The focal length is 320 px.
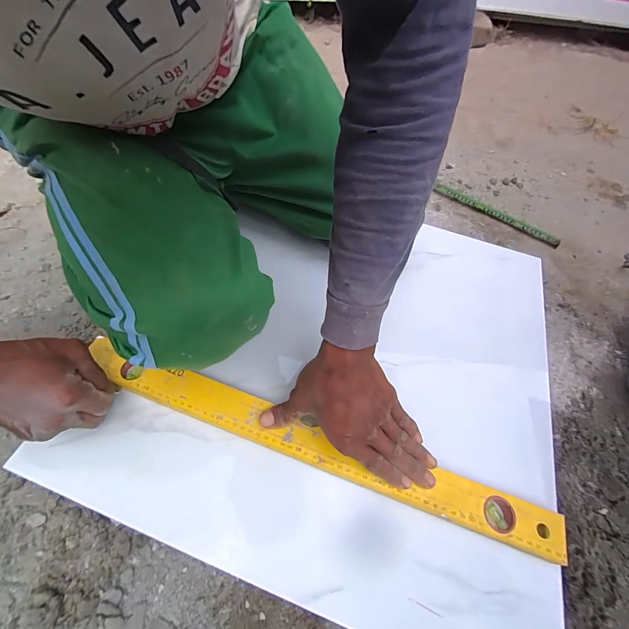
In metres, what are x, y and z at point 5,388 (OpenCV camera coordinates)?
(-0.279, 0.066, 0.284)

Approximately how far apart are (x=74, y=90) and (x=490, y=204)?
0.89 m

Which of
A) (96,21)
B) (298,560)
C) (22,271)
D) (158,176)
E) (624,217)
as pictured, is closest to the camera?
(96,21)

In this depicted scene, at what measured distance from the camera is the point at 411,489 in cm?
35.1

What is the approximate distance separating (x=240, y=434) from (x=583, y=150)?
1.35m

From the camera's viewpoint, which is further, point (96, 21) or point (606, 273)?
point (606, 273)

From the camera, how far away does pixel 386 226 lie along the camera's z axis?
25.0 cm

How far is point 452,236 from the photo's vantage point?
27.46 inches

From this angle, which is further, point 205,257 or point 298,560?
point 298,560

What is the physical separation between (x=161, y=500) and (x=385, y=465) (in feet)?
0.82

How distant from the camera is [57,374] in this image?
0.994 ft

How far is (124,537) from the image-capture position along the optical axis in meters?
0.39

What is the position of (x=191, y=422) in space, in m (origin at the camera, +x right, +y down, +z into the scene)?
(-0.154, 0.135, 0.394)

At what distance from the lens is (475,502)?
0.35m

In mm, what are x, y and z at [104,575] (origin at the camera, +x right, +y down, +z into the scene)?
(-244, 303, 366)

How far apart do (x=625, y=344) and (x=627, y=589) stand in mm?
440

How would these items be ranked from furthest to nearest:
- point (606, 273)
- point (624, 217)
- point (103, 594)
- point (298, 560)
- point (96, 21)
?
point (624, 217)
point (606, 273)
point (103, 594)
point (298, 560)
point (96, 21)

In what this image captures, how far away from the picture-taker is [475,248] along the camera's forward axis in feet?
2.18

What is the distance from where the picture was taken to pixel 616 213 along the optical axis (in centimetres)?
86.6

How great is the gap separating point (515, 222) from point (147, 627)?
993 millimetres

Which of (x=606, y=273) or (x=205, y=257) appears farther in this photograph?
(x=606, y=273)

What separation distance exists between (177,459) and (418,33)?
444mm

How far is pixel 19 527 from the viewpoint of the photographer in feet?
1.23
